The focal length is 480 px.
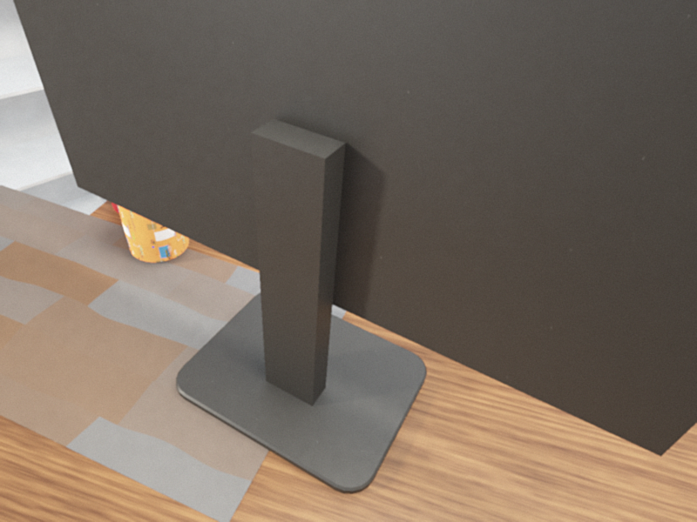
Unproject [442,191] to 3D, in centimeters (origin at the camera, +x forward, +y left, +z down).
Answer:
(29.0, -5.7, -4.2)

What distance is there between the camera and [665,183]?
0.748 feet

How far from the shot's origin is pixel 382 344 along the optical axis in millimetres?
528

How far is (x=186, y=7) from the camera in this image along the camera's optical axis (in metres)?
0.31

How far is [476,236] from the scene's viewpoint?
0.30m

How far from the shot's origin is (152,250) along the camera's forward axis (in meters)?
0.59

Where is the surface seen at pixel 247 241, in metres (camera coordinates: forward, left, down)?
(0.412, 0.087, -0.017)

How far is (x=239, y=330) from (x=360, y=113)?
1.042 ft

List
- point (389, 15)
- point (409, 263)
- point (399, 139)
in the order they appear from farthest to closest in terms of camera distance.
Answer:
point (409, 263), point (399, 139), point (389, 15)

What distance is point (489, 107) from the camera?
249 mm

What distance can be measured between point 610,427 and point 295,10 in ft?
1.11

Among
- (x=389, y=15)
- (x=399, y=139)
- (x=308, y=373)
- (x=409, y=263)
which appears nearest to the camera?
(x=389, y=15)

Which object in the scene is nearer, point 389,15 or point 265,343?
point 389,15

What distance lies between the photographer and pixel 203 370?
0.48 meters

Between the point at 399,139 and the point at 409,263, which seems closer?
the point at 399,139

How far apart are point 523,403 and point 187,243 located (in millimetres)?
449

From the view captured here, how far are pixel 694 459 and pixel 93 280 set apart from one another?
676 mm

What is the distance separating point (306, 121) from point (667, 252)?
0.22 metres

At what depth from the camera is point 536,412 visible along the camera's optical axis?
19.30 inches

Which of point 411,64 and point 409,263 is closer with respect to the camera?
point 411,64

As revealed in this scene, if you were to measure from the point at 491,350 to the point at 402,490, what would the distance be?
0.549 feet

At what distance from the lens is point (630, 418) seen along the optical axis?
0.32m

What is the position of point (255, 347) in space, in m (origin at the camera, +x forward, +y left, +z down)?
(0.511, 0.099, 0.093)
